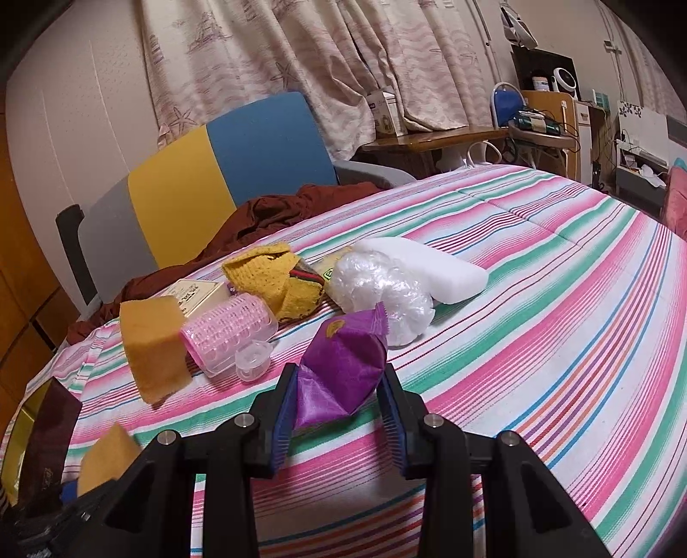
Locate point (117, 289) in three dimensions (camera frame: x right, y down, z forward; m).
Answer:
(-0.912, -0.043, 0.819)

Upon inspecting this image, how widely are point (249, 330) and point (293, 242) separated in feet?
0.664

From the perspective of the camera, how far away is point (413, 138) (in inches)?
31.56

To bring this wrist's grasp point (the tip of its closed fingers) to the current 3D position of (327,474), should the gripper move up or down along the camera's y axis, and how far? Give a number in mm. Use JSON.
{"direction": "down", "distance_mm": 49}

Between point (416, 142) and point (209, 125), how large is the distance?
72.9 centimetres

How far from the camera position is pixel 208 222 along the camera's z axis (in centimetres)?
82.2

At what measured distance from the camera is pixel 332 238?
0.326m

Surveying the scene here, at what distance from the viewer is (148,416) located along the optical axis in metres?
0.170

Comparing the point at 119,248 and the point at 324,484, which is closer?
the point at 324,484

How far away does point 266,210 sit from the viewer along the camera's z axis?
0.561 meters

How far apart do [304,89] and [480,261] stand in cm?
103.5

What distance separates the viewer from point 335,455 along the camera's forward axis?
118 mm

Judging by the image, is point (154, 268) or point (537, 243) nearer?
point (537, 243)

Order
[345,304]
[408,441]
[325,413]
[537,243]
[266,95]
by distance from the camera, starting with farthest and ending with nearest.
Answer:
1. [266,95]
2. [537,243]
3. [345,304]
4. [325,413]
5. [408,441]

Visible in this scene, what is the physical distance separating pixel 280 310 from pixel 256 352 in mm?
40

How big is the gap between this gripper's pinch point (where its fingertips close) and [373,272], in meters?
0.065

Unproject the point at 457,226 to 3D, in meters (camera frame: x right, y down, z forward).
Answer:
(0.133, -0.082, 0.263)

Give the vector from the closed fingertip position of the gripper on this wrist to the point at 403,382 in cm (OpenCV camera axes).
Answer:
(3.7, 1.0, 1.2)

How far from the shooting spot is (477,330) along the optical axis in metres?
0.152

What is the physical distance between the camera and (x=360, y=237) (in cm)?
30.6

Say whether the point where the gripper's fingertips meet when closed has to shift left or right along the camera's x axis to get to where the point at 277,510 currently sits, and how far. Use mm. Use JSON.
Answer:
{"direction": "left", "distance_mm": 31}

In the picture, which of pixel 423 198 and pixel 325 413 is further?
pixel 423 198

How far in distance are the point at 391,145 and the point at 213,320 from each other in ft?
2.847

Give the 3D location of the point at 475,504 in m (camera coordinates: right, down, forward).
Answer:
(0.059, 0.086, 0.075)

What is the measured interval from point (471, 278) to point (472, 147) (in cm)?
91.5

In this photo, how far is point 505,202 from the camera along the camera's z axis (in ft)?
0.920

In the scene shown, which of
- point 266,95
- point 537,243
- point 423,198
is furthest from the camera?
point 266,95
